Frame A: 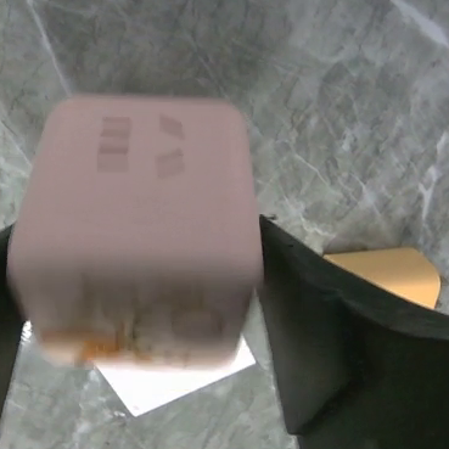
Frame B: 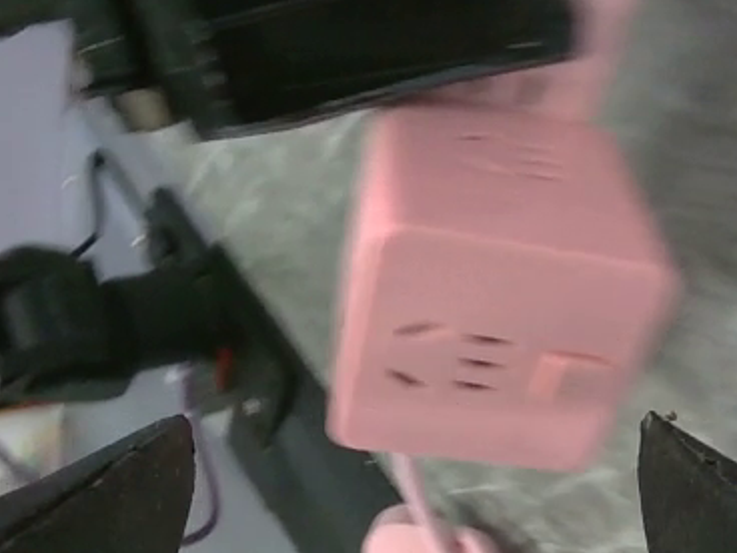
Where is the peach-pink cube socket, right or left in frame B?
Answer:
Right
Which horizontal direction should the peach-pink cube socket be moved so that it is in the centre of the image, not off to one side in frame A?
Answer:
Right
